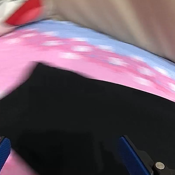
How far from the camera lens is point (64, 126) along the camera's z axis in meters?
0.189

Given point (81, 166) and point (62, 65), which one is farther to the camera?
point (62, 65)

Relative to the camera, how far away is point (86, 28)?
1.622 ft

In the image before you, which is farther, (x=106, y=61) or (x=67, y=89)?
(x=106, y=61)

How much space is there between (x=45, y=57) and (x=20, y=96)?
13.9 cm

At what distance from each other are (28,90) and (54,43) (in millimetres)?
202

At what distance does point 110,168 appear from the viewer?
0.513 ft

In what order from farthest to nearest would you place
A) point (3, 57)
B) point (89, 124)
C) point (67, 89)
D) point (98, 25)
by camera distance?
point (98, 25) → point (3, 57) → point (67, 89) → point (89, 124)

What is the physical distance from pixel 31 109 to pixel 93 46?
281 mm

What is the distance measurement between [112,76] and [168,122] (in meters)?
0.161

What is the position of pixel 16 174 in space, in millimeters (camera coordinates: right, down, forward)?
(-86, 110, 125)

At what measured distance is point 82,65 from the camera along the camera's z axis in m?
0.320

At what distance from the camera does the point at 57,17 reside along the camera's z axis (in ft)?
1.686

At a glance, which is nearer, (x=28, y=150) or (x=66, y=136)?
(x=28, y=150)

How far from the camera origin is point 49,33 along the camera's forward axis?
0.430 m

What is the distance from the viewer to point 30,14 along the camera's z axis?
426 mm

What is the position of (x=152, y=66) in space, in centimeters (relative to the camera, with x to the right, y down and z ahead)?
(20.7, -6.9, 38.6)

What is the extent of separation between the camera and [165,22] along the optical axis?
1.070 feet

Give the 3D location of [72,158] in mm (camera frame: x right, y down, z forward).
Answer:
(-17, 93, 159)

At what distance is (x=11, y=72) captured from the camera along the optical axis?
0.860ft

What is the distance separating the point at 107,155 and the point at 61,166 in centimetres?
6.6

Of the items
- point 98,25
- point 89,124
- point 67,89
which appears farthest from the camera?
point 98,25

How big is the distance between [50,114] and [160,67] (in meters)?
0.376
